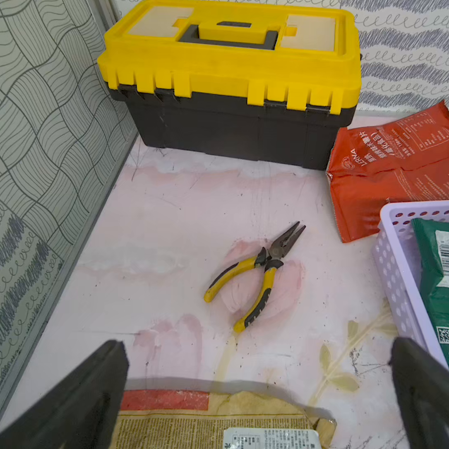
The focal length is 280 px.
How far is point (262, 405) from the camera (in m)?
0.266
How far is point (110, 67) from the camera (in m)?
0.374
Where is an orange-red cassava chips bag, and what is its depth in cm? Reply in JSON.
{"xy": [414, 159], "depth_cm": 45.7}
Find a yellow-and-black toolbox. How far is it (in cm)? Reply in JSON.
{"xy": [234, 80], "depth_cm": 35.5}
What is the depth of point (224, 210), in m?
0.423
